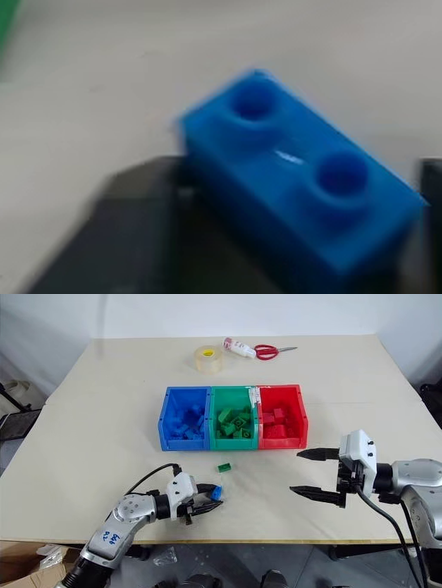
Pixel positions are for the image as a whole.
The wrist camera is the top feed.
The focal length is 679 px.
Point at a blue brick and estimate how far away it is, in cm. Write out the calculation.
Position in the image: (302, 205)
Opposite edges: (242, 237), (343, 135)
Size in pixels = √((343 - 242)² + (237 - 135)²) = 144 px
Real size ≈ 2.1 cm
Depth = focal length × real size / size in pixels = 679 × 2.1 / 144 = 9.9 cm
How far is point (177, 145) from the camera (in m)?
0.116
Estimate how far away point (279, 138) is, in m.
0.101
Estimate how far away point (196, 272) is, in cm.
10.1
